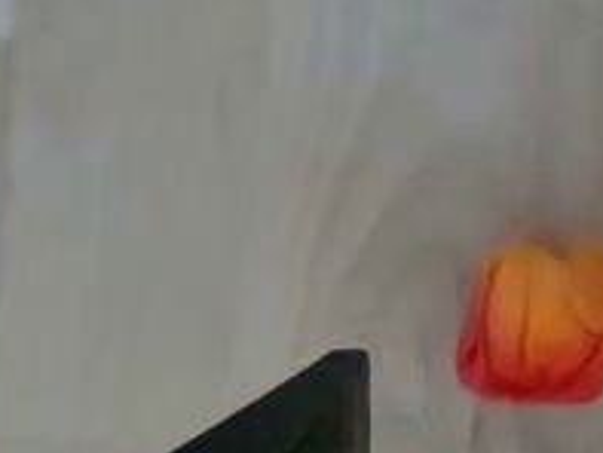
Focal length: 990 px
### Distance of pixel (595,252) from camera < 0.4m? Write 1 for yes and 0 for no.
1

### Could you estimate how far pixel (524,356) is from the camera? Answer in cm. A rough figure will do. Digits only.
15

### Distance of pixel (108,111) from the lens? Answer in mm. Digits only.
190

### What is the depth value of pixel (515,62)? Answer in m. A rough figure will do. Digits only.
0.17

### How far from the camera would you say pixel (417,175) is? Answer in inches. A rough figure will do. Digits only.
7

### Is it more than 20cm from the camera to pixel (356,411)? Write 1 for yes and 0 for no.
0

